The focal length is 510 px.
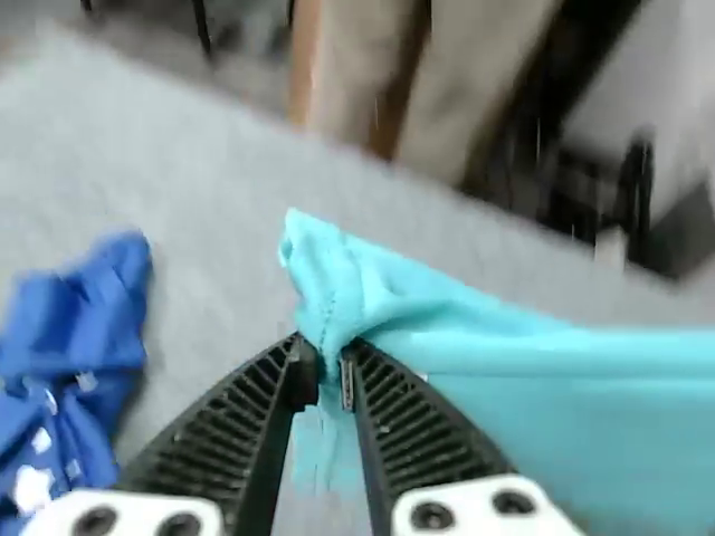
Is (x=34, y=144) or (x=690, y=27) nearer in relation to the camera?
(x=34, y=144)

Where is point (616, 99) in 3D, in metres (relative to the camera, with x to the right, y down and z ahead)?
(0.707, -0.419, 1.323)

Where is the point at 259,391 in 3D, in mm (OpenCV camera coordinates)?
(-17, 27, 106)

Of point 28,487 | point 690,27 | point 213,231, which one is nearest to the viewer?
point 28,487

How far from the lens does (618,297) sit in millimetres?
531

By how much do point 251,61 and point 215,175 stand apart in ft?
4.193

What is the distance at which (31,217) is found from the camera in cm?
52.0

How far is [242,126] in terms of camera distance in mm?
642

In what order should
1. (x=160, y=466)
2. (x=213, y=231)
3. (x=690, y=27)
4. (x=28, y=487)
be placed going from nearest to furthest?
1. (x=160, y=466)
2. (x=28, y=487)
3. (x=213, y=231)
4. (x=690, y=27)

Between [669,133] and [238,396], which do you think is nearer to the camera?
[238,396]

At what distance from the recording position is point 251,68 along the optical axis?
1691 millimetres

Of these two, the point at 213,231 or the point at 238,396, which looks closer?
the point at 238,396

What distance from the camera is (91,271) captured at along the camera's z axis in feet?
1.525

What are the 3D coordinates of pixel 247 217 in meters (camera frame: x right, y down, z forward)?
(-0.104, -0.048, 0.549)

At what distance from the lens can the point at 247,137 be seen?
62.8cm

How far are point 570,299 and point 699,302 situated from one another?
5.72 inches

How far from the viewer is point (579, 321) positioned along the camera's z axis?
19.96 inches

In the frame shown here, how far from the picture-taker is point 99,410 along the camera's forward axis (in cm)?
39.3

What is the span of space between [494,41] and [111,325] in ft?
1.941

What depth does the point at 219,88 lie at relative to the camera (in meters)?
1.612

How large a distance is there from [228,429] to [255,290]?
40.2 centimetres

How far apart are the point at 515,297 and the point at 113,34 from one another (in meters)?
1.750

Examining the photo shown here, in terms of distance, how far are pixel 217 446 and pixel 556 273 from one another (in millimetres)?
518
